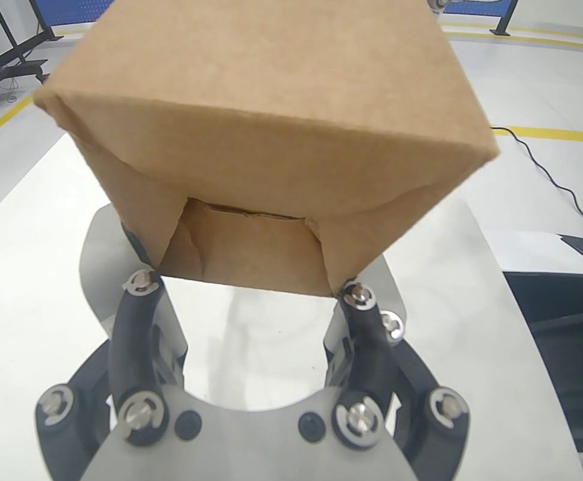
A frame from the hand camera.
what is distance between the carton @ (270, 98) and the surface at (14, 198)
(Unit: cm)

45.2

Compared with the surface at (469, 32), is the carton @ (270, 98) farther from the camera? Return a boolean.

False

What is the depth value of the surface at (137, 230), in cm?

8.4

